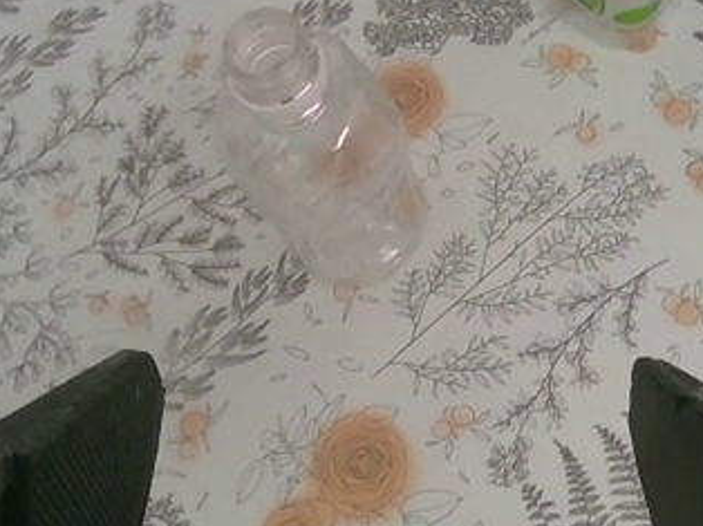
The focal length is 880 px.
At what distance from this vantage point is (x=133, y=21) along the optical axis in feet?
1.52

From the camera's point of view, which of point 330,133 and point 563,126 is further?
point 563,126

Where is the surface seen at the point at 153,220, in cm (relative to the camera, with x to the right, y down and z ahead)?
(-9.5, -2.1, 42.8)

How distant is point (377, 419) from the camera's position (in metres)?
0.38

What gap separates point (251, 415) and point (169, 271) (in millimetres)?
81

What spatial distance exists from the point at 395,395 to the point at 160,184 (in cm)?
15.6

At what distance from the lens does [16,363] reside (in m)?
0.42

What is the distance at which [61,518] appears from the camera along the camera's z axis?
0.358 ft

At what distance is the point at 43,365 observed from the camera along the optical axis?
1.365ft

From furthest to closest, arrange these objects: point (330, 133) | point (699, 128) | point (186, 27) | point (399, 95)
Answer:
point (186, 27) → point (399, 95) → point (699, 128) → point (330, 133)

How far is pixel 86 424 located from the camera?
118mm

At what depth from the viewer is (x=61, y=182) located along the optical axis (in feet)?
1.46

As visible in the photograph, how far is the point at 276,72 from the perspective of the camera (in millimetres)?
261

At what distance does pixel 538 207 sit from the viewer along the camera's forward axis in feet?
1.30

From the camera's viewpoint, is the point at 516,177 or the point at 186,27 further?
the point at 186,27

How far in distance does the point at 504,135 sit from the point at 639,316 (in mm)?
104

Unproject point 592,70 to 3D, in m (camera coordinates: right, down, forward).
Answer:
(0.114, -0.091, 0.411)

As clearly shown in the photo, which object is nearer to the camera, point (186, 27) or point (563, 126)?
point (563, 126)

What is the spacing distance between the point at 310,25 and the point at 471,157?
0.11m

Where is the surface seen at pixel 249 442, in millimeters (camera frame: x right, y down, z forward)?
(-44, 79, 388)

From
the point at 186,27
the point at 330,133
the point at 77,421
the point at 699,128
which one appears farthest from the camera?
the point at 186,27

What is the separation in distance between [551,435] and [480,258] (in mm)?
84

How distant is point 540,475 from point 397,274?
0.11m
